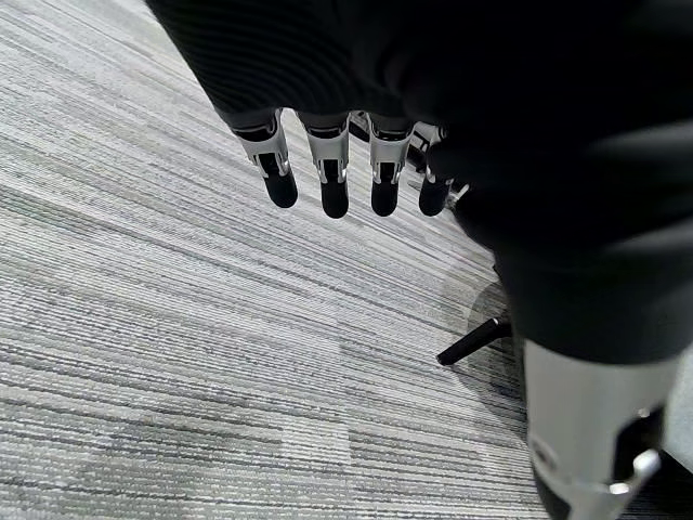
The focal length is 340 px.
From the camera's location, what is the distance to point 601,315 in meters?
0.065

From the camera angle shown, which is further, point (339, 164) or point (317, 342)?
point (317, 342)

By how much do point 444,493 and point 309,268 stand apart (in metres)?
0.364

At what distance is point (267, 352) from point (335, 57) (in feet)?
1.167

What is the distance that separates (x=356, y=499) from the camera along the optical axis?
0.331m

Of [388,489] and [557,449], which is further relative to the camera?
[388,489]

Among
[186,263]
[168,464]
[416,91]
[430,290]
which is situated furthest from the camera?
[430,290]

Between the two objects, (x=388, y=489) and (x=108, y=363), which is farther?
(x=388, y=489)

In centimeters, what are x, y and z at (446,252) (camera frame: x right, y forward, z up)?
(29.5, 107.8, 8.5)

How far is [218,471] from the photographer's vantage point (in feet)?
0.904

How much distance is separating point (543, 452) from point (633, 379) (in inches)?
1.31

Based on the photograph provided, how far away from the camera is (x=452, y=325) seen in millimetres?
721

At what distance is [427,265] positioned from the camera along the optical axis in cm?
89.4

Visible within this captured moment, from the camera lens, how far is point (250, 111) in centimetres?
9.3

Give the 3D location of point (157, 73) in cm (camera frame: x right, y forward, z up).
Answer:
(-46.1, 79.8, 48.5)

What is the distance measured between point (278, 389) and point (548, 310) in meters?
0.335

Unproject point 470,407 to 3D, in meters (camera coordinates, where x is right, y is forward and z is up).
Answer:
(0.187, 0.546, -0.206)

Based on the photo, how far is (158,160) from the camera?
0.540m

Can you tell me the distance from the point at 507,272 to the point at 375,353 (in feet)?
1.457

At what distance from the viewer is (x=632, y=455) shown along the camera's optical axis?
0.080 meters

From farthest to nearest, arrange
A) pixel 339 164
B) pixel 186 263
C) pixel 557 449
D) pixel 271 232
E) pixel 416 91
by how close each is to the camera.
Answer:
1. pixel 271 232
2. pixel 186 263
3. pixel 339 164
4. pixel 557 449
5. pixel 416 91

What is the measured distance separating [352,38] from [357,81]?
0.047ft

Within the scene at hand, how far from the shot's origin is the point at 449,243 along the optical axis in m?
1.198
